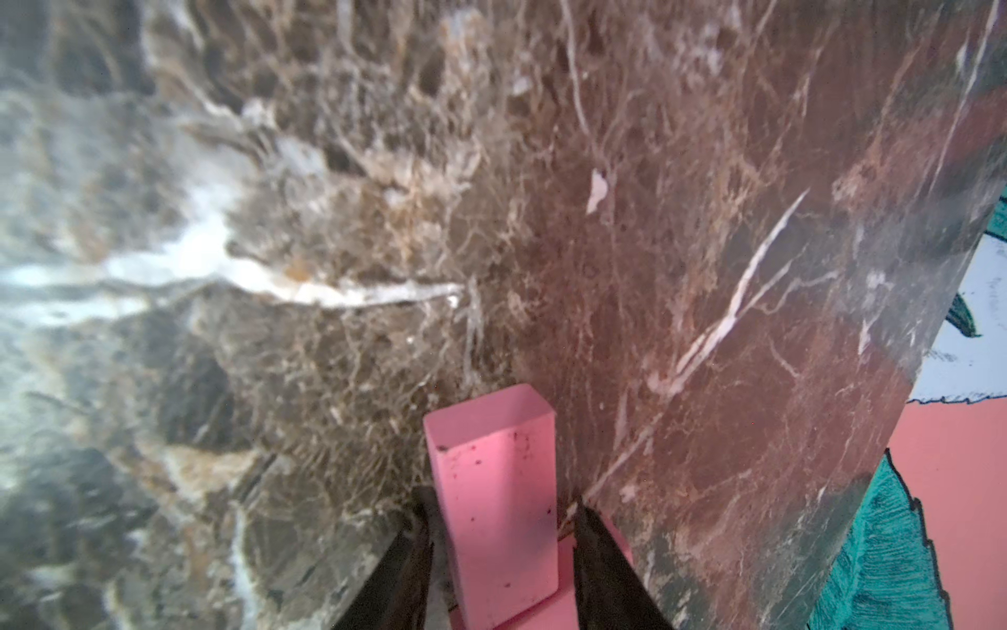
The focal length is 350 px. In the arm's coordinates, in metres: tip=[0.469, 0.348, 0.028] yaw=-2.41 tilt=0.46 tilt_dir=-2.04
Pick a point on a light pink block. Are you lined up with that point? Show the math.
Light pink block: at (493, 491)
Going straight down, the gripper lands at: (501, 525)
Offset right in the picture ≈ -0.008 m
Offset up in the picture ≈ 0.023 m
Picture right, in the arm's axes = (cos(yaw), sin(yaw)) = (cos(-2.41), sin(-2.41)) = (-0.744, -0.668)
Picture up, in the arm's axes = (-sin(yaw), cos(yaw)) = (0.668, -0.744)
Move = offset right * picture right + offset up * picture up = -0.008 * (-0.744, -0.668) + 0.023 * (0.668, -0.744) = (0.021, -0.012) m
Goal = tip + move = (0.469, 0.348) + (0.021, -0.012) = (0.490, 0.336) m
Length of the move = sqrt(0.021^2 + (-0.012)^2) = 0.024 m
Lined up (within 0.02 m)? 0.024 >= 0.02, so no
